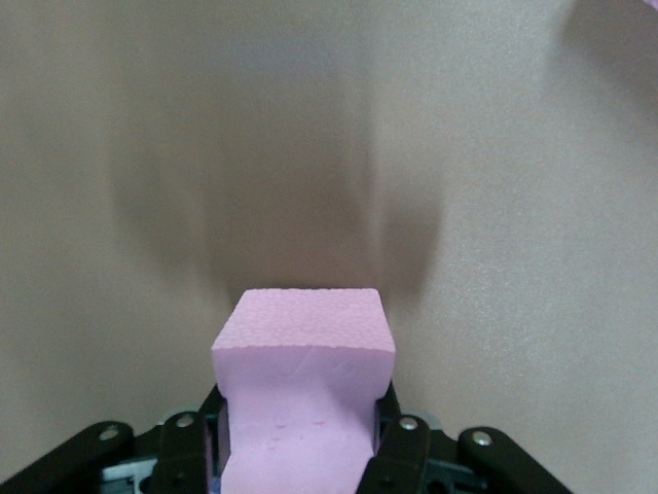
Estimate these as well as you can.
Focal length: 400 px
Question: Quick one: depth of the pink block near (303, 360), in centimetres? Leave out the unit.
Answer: 12.4

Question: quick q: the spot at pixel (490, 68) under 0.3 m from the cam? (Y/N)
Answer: Y.

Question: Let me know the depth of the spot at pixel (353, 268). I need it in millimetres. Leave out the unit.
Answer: 178

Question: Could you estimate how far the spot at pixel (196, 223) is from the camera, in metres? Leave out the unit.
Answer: 0.183

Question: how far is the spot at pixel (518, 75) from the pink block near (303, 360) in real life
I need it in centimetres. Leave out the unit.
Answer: 13.1

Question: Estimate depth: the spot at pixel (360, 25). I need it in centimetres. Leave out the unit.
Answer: 15.3

